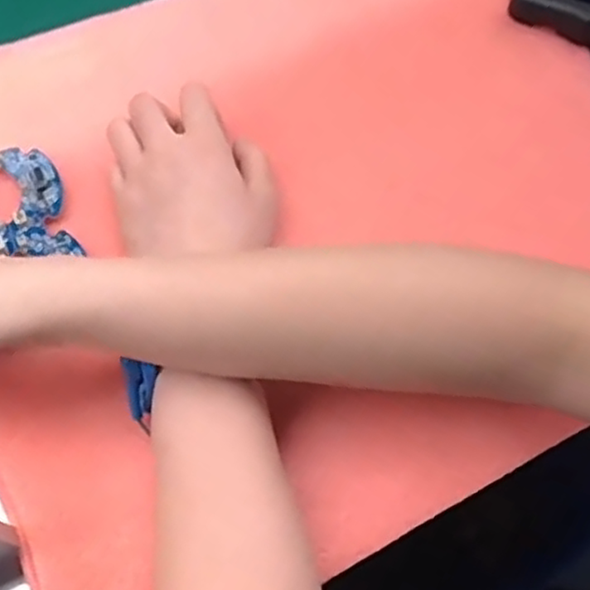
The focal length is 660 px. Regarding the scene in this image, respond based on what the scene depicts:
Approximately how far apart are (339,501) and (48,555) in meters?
0.13

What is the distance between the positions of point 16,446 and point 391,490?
0.583ft

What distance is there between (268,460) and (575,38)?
362 mm

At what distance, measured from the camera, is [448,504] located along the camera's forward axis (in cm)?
31.5

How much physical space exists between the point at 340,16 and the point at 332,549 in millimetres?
412

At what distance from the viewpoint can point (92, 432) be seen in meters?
0.32

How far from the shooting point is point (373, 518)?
1.023 ft

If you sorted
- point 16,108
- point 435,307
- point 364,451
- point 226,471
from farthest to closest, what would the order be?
point 16,108 → point 364,451 → point 226,471 → point 435,307

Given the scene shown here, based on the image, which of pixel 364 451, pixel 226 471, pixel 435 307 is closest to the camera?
pixel 435 307

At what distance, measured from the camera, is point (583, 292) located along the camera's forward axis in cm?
27.2

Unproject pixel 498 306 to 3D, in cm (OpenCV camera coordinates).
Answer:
(8.2, 0.5, 26.3)

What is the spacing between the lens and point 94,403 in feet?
1.09

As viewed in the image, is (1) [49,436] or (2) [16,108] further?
(2) [16,108]

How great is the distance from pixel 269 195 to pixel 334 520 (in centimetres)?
17.8

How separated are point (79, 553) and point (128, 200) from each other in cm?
18.7

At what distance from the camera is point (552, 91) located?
47.0cm

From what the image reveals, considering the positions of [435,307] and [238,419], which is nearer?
[435,307]

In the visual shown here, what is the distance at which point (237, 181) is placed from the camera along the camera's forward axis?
361 mm

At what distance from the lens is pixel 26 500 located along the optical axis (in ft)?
0.97

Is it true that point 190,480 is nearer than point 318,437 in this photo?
Yes

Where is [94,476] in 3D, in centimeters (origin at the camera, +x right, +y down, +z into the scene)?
(-9.3, 8.5, 31.0)

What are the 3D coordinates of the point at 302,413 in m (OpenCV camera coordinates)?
(0.004, 0.061, 0.338)

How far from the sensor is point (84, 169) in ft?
1.34
